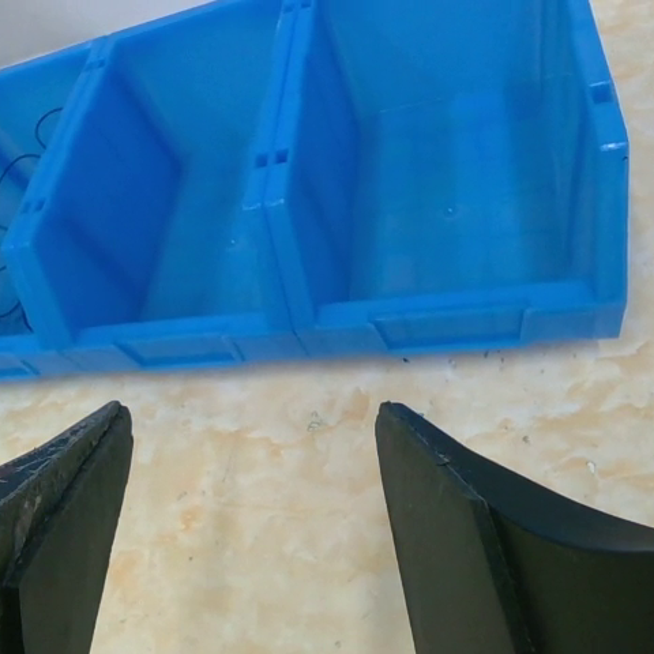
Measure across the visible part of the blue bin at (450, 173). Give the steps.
True size ≈ 15.2 cm
Edge pixels: (269, 178), (627, 178)
Size in the image = 627 − 269 = 358 px
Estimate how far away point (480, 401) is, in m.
0.31
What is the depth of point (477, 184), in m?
0.38
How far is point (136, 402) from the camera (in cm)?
38.8
